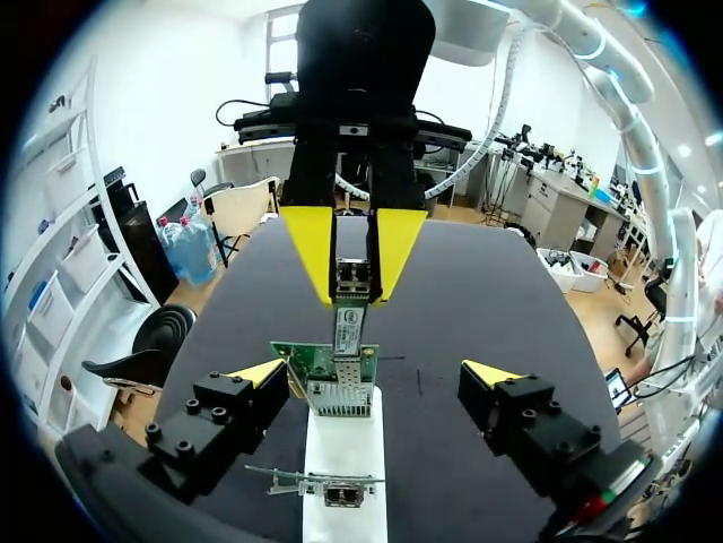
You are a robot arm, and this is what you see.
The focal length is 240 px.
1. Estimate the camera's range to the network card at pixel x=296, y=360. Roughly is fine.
Close to 142 mm.
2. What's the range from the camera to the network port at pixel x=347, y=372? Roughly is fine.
Depth: 146 mm.
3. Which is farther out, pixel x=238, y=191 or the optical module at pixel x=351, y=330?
Pixel x=238, y=191 is the farther one.
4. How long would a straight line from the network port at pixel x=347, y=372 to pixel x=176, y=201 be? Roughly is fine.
Looks like 2453 mm.
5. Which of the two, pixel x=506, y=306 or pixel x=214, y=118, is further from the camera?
Pixel x=214, y=118 is farther.
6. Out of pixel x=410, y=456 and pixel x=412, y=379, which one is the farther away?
Pixel x=412, y=379 sits farther back.
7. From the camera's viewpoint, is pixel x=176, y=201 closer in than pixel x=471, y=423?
no
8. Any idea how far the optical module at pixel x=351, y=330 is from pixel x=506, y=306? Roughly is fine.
My estimate is 344 mm.
